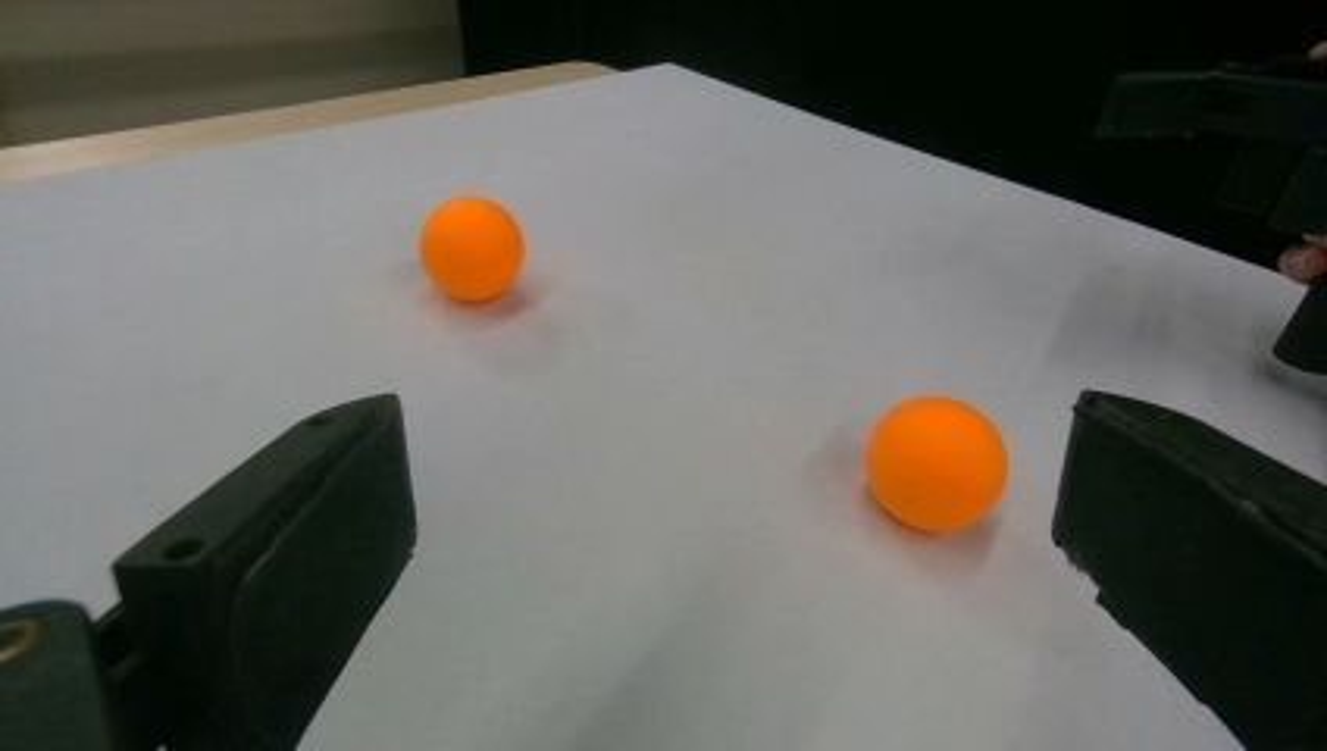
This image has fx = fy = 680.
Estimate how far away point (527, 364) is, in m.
0.247
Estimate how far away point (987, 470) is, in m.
0.188
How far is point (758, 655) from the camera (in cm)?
16.9
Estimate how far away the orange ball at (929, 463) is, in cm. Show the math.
Real size ≈ 3.7 cm
Edges: (868, 463), (1006, 463)
Size in pixels = 1006 − 868 = 138 px
Depth = focal length × real size ÷ size in pixels = 680 × 3.7 ÷ 138 = 18.2 cm
